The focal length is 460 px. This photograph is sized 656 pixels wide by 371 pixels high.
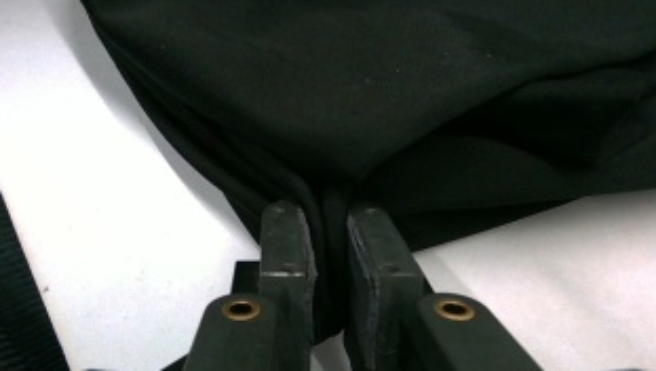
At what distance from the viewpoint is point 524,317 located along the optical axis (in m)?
0.12

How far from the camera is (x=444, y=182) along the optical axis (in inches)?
4.58

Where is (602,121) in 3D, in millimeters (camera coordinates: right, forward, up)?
(70, 125, 16)

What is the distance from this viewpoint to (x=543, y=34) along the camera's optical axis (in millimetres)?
163

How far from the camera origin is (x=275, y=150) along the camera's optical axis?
11.6 centimetres

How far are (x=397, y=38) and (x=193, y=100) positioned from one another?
0.07 meters

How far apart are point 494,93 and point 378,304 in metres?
0.08

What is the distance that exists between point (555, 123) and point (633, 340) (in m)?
0.06

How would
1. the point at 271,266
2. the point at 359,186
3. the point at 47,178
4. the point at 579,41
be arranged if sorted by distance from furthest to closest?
the point at 579,41 → the point at 47,178 → the point at 359,186 → the point at 271,266

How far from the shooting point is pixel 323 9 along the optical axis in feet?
0.57

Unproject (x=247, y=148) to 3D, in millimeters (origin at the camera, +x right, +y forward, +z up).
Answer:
(-21, 119, 10)

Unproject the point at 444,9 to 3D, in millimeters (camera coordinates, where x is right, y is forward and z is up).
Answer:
(41, 173, 63)

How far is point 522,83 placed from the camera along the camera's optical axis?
131 mm

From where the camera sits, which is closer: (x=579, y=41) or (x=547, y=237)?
(x=547, y=237)

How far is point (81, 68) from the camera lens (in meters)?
0.16

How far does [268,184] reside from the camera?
116 mm

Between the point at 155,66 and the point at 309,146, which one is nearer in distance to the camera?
the point at 309,146

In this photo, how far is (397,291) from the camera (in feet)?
0.24

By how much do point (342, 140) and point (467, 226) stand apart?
0.04 metres

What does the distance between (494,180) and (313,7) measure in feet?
0.32

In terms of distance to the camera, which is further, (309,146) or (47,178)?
(47,178)

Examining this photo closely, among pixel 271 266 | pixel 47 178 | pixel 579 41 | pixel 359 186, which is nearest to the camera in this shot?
pixel 271 266
